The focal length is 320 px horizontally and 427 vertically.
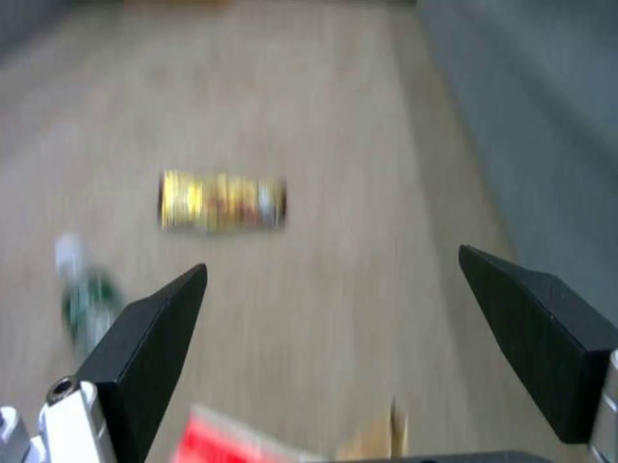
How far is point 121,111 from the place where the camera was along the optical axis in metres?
0.71

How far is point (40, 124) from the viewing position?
0.66m

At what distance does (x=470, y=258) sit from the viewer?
0.408ft

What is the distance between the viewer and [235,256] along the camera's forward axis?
0.46 meters

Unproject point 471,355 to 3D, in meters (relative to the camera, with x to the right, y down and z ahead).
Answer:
(0.197, 0.117, 0.382)

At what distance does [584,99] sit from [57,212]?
715 mm

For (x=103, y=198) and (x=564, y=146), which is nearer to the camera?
(x=564, y=146)

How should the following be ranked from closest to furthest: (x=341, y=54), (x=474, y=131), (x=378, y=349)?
1. (x=378, y=349)
2. (x=474, y=131)
3. (x=341, y=54)

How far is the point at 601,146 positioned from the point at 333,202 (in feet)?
1.14

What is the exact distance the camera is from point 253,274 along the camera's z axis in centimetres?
44.4

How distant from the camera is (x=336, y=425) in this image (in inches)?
12.87

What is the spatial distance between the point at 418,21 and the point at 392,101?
641mm

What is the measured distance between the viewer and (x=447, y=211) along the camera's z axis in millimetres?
548

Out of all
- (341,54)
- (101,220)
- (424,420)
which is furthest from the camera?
(341,54)

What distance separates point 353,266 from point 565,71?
12.09 inches

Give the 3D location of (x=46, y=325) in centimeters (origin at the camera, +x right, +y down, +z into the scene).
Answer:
(-31.7, 8.9, 38.0)

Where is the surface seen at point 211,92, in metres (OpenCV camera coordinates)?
(-0.244, -0.254, 0.794)

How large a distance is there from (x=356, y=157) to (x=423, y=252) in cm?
22.1

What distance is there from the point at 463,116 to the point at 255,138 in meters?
0.47

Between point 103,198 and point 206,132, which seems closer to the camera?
point 103,198

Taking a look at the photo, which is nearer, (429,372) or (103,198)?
(429,372)

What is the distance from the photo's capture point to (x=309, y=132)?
0.69 meters

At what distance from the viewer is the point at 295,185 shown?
0.57 meters
